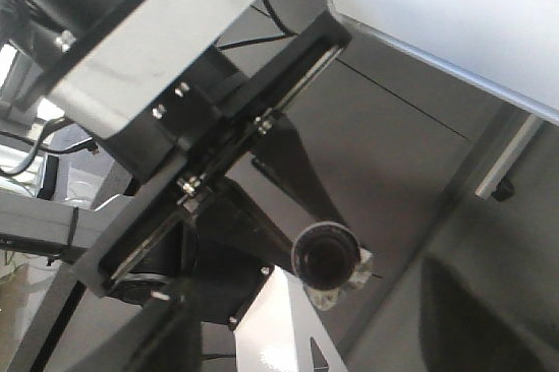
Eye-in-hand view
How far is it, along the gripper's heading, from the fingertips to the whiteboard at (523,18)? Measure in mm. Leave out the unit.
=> 324
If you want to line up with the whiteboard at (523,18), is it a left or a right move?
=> right
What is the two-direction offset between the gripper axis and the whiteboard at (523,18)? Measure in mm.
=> right by 171, then up by 46
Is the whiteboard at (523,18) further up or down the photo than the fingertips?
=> up
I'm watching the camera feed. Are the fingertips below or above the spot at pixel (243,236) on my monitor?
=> below
